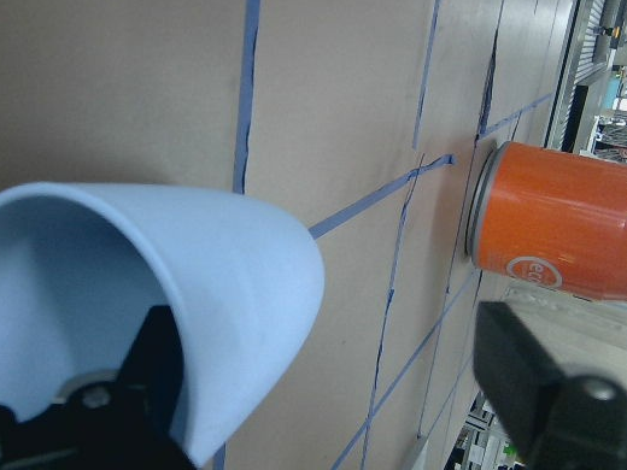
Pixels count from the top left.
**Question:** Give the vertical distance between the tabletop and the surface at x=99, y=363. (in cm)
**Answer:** Approximately 1.8 centimetres

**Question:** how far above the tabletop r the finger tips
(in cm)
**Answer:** Approximately 8.9 centimetres

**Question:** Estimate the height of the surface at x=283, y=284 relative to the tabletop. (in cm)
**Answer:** Approximately 7.3 centimetres

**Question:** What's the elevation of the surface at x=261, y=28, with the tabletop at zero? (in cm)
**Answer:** Approximately 0.0 centimetres

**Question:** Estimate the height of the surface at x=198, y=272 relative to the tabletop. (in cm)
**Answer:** Approximately 6.9 centimetres

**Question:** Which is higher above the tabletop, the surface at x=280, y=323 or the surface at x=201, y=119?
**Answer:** The surface at x=280, y=323

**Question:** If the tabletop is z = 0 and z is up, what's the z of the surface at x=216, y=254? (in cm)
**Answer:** Approximately 6.6 centimetres

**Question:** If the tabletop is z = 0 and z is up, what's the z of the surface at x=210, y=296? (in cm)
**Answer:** Approximately 7.3 centimetres

